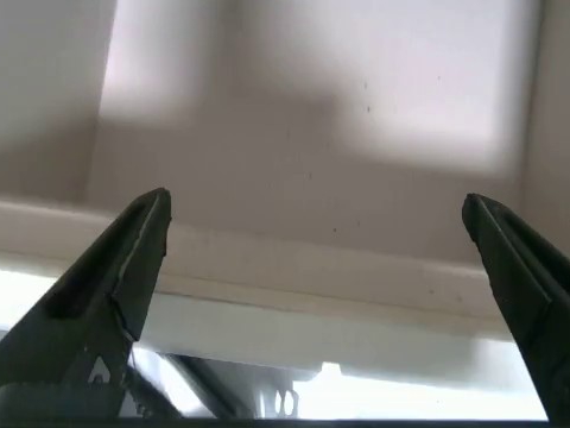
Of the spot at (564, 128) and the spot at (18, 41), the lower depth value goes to the spot at (18, 41).
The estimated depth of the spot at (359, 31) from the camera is 0.31 metres.
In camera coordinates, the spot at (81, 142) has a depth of 0.27 metres.
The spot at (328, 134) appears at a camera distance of 0.31 metres.
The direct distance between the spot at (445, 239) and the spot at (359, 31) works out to 0.18 metres.
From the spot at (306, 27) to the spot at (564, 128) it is 0.21 metres.
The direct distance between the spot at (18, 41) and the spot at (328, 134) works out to 0.20 metres.
